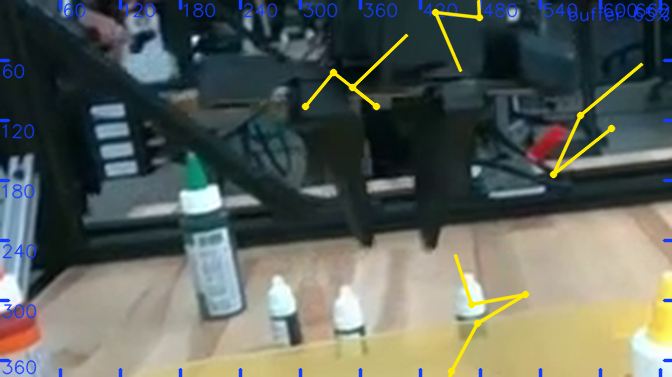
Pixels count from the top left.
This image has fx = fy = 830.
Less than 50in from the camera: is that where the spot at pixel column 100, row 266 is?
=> Yes
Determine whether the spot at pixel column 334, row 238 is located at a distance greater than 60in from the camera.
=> No
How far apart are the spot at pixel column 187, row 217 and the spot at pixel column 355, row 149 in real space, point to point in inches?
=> Approximately 9.4in.
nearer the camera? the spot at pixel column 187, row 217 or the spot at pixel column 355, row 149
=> The spot at pixel column 355, row 149, by the look of it.
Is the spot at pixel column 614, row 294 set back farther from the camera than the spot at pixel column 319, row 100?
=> Yes
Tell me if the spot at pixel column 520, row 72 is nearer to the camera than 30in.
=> Yes
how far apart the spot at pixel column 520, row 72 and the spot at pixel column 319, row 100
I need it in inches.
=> It comes to 3.9in.
